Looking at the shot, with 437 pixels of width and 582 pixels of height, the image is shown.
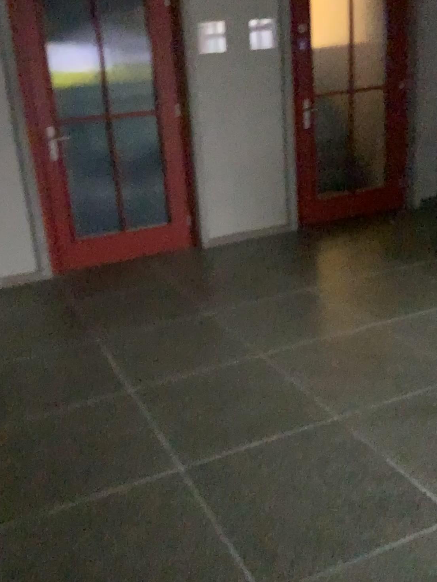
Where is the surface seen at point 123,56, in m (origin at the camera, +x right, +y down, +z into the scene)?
(-0.70, -1.74, 4.61)

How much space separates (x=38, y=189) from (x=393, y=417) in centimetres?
305

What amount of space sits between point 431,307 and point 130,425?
6.26 ft

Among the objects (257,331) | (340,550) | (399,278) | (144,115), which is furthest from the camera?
(144,115)

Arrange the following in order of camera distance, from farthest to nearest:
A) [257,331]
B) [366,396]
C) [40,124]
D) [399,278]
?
[40,124] → [399,278] → [257,331] → [366,396]

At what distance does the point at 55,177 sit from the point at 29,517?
9.68ft

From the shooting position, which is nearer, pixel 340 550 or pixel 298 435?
pixel 340 550

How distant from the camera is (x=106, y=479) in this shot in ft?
7.76

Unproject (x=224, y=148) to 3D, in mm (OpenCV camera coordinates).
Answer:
(48, -1125, 4940)

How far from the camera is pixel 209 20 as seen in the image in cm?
465

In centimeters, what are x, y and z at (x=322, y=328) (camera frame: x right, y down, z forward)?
(57, 20, 349)

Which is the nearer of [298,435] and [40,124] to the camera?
[298,435]

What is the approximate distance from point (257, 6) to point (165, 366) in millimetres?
3092

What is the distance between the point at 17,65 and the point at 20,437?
271 cm

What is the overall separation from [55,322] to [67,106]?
5.69 ft

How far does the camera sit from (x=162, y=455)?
8.14 feet

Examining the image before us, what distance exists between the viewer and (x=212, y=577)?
6.21 feet

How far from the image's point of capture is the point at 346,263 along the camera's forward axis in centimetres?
451

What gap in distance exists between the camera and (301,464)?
93.3 inches

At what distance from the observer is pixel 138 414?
2786mm

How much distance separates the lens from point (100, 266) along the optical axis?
4.81 m

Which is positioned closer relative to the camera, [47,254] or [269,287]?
[269,287]

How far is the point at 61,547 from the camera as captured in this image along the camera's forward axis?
205 centimetres
